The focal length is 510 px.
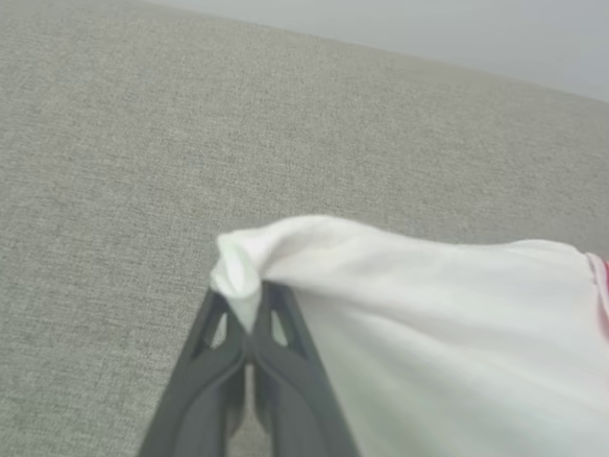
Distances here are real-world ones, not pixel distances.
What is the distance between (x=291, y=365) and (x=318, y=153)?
0.221m

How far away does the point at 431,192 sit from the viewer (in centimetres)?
28.4

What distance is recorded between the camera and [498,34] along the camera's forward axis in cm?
62.4

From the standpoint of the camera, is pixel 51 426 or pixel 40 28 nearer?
pixel 51 426

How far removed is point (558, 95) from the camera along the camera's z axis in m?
0.446

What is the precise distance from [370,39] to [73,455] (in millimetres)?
586

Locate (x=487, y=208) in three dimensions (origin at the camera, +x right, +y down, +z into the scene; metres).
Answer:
(0.099, -0.011, 0.285)

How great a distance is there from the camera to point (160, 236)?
0.719ft

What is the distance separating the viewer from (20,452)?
0.151 m

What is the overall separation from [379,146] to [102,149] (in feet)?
0.512

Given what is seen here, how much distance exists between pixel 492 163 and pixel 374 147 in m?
0.076

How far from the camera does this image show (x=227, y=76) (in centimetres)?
33.5

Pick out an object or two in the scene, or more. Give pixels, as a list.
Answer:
- white sleeve [459, 354]

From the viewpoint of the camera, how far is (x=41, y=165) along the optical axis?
0.234 meters

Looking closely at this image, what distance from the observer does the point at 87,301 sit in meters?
0.189

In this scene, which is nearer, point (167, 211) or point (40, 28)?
point (167, 211)

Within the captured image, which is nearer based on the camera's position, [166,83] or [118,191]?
[118,191]

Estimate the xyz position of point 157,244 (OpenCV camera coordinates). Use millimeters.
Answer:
(-63, 7, 216)
